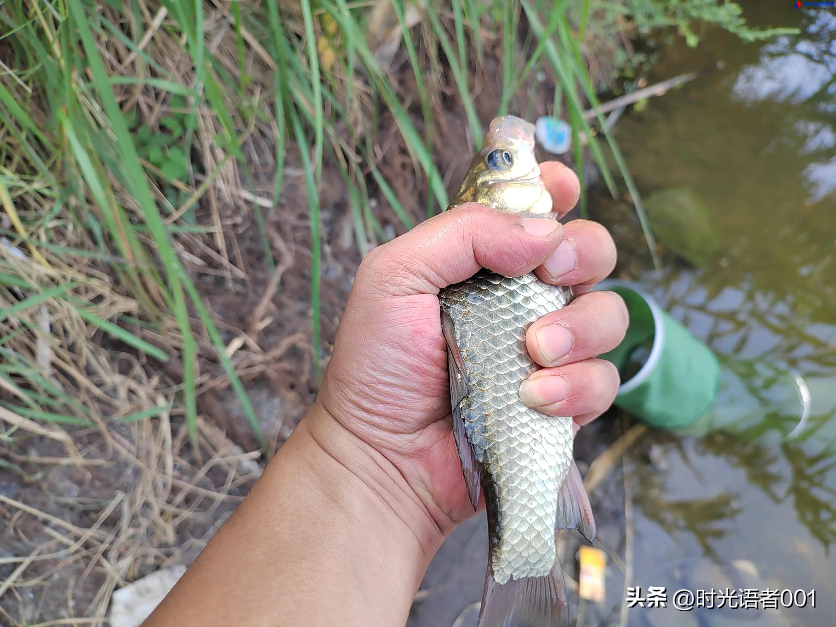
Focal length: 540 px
Q1. width of the discarded plastic wrapper located at column 591, row 574?
1) 11.9 cm
2) 1.2 cm
3) 2.5 cm
4) 5.5 cm
A1. 3

Q2. How long is the discarded plastic wrapper located at column 591, row 574, as best you can tell?
1) 1.2 cm
2) 0.6 cm
3) 5.5 cm
4) 2.6 cm
A2. 3

Q3. What's the camera depth reading for the discarded plastic wrapper located at column 591, row 574?
1) 28.1 cm
2) 112.3 cm
3) 14.1 cm
4) 56.2 cm
A3. 4

